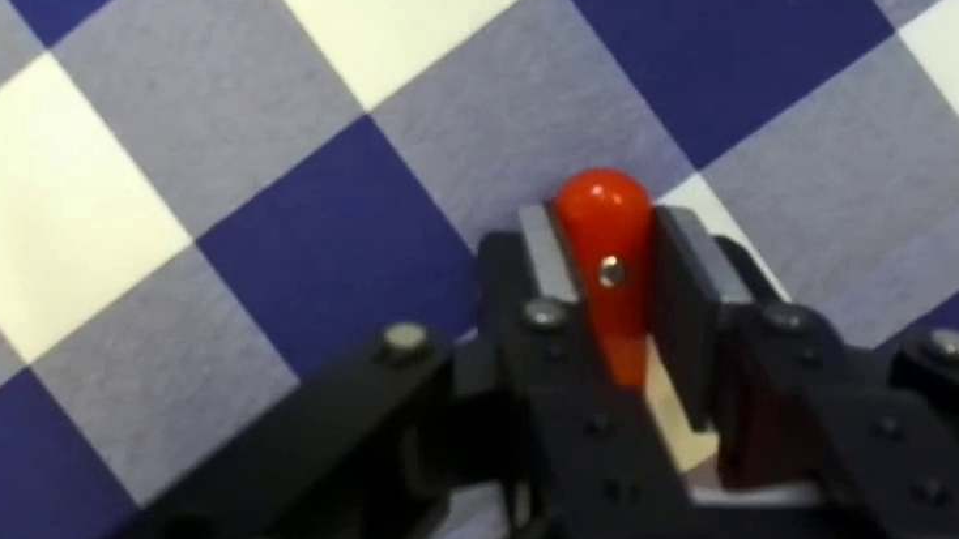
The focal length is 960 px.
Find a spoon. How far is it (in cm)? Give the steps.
Pixel: (604, 219)
Edges: (590, 168), (646, 341)
Size in pixels = √((646 - 590)² + (341 - 168)²) = 182 px
True size ≈ 3.1 cm
Depth = focal length · true size / size in pixels = 960 · 3.1 / 182 = 16.4 cm
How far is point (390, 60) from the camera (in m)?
0.168
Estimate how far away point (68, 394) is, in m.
0.181
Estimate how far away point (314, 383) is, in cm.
11.3
